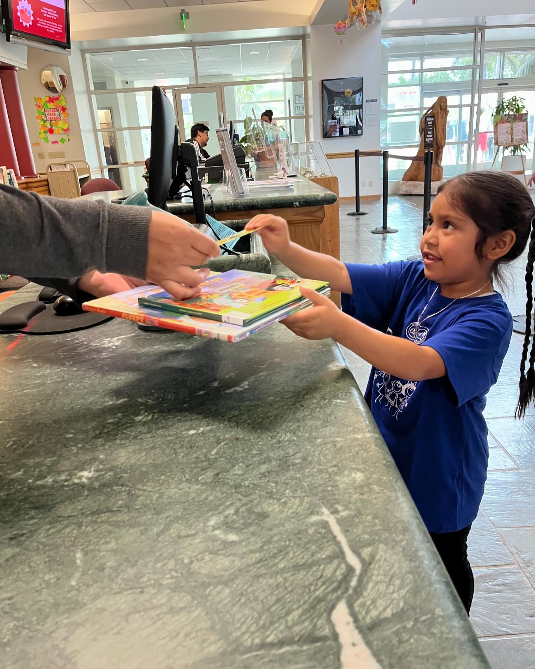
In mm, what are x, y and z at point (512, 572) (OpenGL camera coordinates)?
(672, -653, -1391)

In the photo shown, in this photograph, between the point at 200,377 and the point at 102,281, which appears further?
the point at 102,281

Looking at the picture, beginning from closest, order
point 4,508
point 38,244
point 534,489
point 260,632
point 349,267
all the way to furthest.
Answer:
point 260,632, point 4,508, point 38,244, point 349,267, point 534,489

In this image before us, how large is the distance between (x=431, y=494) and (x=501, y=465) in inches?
40.2

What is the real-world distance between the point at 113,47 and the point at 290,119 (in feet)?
10.9

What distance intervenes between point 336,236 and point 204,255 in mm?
1761

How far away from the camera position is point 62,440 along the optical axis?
639mm

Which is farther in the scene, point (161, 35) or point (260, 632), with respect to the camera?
point (161, 35)

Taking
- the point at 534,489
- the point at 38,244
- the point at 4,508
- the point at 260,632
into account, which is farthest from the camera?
the point at 534,489

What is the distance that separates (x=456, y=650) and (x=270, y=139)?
3254mm

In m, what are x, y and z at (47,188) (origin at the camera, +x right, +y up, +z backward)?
(-2.85, 1.88, -6.57)

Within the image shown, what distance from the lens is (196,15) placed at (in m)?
8.16

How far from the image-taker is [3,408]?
0.74 metres

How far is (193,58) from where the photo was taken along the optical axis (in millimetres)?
9070

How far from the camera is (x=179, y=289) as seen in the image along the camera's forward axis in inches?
31.3

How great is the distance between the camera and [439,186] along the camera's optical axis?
108 centimetres

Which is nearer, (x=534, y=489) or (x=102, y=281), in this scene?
(x=102, y=281)

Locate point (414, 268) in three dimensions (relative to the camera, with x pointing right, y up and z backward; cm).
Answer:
(33, 15, -115)

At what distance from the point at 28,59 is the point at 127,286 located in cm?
906

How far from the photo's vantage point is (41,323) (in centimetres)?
109

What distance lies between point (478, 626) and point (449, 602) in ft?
3.54

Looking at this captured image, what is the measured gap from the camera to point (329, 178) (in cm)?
365

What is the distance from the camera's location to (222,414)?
672 mm
